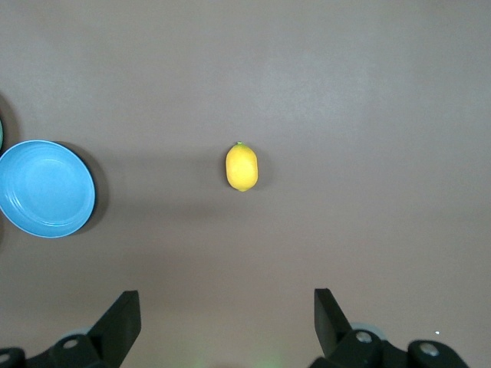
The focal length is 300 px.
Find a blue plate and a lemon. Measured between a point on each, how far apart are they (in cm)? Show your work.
Blue plate: at (47, 183), depth ≈ 58.7 cm
Lemon: at (241, 161), depth ≈ 53.0 cm
Gap across the image ≈ 39.1 cm
Depth gap = 58.7 − 53.0 = 5.7 cm
Distance = √(gap across the image² + depth gap²) = √(39.1² + 5.7²) = 39.5 cm
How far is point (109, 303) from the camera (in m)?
0.651
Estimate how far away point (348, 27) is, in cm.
53.7
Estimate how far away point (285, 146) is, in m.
0.582
